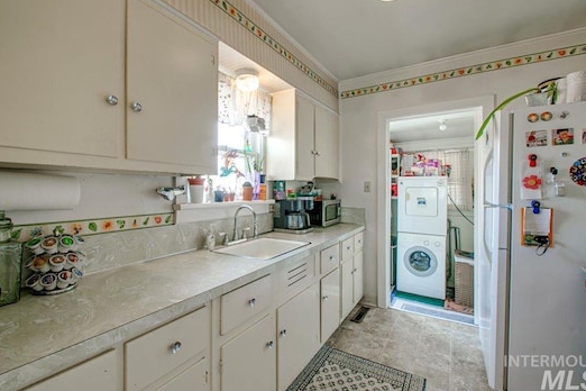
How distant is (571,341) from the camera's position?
4.96 feet

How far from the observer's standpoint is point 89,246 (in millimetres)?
1153

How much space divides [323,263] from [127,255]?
49.9 inches

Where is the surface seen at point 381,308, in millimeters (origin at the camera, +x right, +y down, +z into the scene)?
(918, 1178, 2940)

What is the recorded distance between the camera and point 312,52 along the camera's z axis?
242 cm

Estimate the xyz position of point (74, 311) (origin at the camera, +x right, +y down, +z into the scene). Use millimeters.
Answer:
(-673, 354, 818)

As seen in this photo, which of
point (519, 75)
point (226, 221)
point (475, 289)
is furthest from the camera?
point (475, 289)

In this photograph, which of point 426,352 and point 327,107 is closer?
point 426,352

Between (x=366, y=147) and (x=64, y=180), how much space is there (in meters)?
2.62

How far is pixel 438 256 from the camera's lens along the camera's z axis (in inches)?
138

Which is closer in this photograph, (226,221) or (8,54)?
(8,54)

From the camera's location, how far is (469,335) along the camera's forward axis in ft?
8.12

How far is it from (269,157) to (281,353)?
1.47 m

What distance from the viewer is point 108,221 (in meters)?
1.23

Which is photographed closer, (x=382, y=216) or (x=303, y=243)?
(x=303, y=243)

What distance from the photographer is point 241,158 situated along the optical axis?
85.8 inches

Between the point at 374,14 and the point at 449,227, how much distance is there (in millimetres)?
3313

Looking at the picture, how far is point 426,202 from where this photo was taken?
11.9 feet

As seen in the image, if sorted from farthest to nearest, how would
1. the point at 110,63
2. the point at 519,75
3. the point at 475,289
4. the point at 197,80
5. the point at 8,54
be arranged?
the point at 475,289, the point at 519,75, the point at 197,80, the point at 110,63, the point at 8,54

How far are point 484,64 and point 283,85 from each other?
1.82 metres

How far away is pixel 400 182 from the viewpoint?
378cm

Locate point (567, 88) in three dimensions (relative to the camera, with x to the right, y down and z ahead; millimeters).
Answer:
(1519, -602, 1534)

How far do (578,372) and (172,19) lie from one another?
8.88 feet
